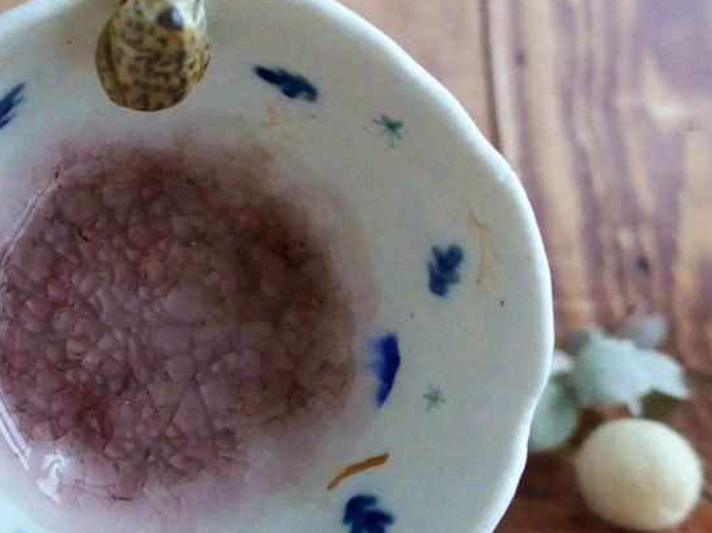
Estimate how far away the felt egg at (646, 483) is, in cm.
43.0
